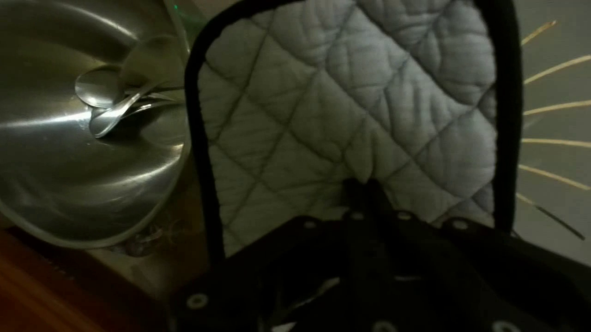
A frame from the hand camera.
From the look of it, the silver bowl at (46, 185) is 32.0 cm from the camera.
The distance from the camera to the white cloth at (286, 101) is 17.7 cm.
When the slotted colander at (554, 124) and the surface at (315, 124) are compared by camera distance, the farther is the slotted colander at (554, 124).
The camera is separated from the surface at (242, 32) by 17.2 cm.
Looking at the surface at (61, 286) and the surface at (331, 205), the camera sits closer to the surface at (331, 205).
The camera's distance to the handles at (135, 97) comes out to 33.7 cm.
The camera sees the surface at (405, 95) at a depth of 16.0 cm.
